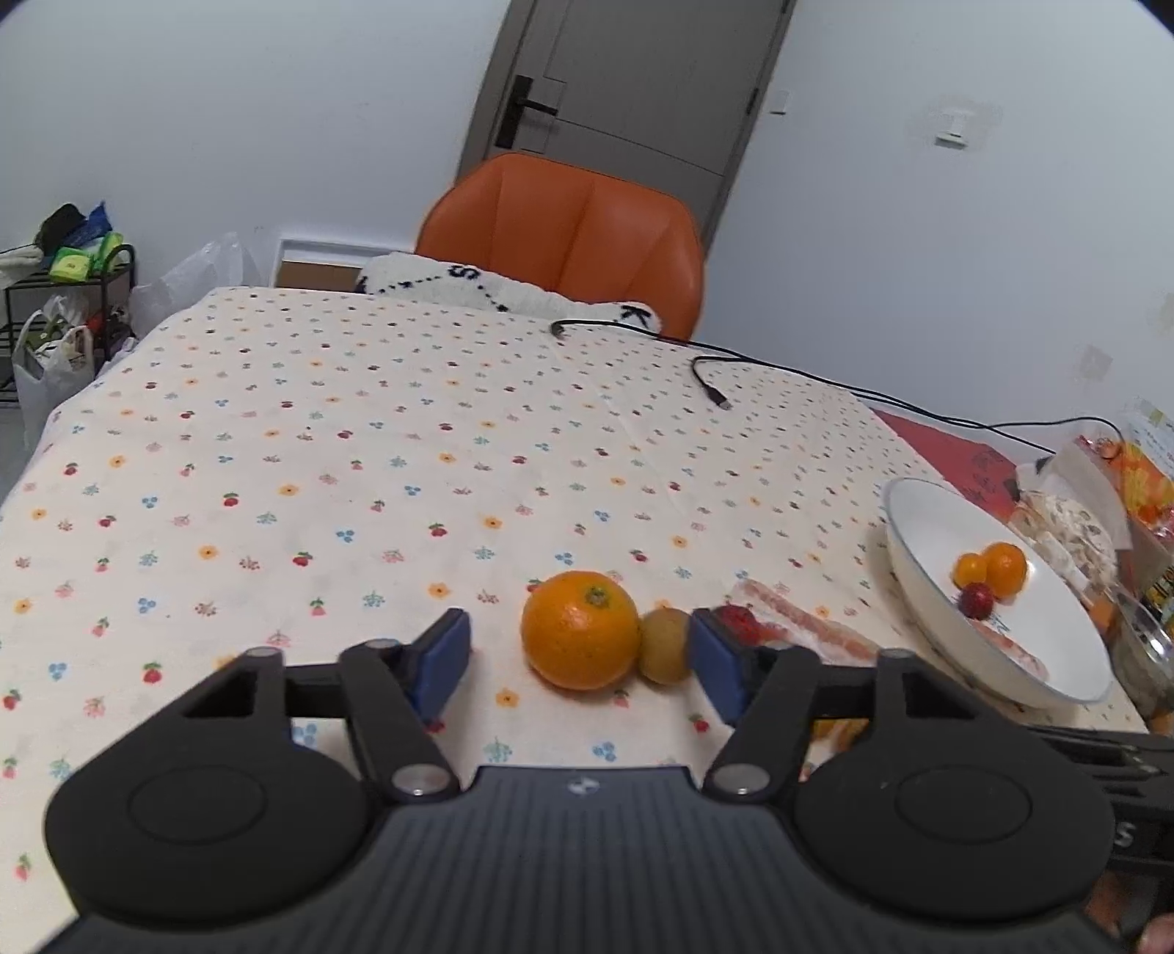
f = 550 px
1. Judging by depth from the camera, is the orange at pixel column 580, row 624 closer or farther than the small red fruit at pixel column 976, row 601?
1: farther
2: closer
2
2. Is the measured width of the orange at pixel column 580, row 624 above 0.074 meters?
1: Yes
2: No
2
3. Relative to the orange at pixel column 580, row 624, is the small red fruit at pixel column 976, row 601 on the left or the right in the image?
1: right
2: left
1
